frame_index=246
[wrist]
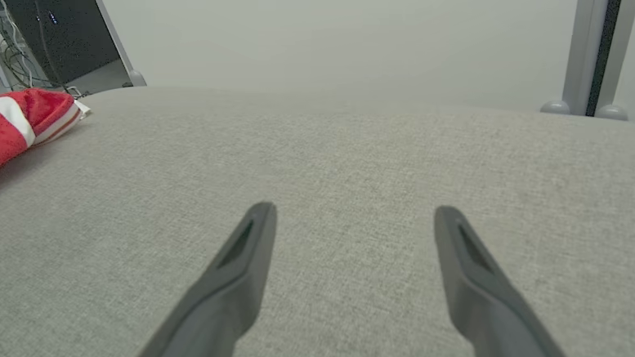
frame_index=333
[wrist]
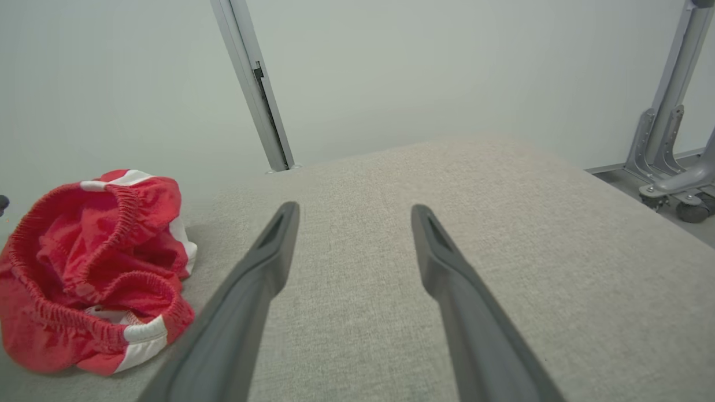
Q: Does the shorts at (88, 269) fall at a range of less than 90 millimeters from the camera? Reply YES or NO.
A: NO
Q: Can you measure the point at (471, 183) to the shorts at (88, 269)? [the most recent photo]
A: roughly 343 millimeters
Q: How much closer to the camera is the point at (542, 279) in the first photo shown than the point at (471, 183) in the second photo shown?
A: 163 millimeters
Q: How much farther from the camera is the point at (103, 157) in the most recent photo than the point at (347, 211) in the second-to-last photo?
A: 460 millimeters
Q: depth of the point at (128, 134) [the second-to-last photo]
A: roughly 392 millimeters
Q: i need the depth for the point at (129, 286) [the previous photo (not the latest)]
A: roughly 212 millimeters
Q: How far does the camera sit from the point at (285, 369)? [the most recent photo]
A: roughly 178 millimeters
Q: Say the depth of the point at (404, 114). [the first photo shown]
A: roughly 338 millimeters
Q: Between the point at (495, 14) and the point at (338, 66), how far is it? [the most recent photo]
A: roughly 356 millimeters
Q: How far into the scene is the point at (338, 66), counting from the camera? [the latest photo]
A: roughly 626 millimeters
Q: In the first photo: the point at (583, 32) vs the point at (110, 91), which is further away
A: the point at (110, 91)
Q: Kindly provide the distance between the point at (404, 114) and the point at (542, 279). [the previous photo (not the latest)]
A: roughly 204 millimeters
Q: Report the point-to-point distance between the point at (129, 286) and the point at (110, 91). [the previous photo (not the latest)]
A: roughly 431 millimeters
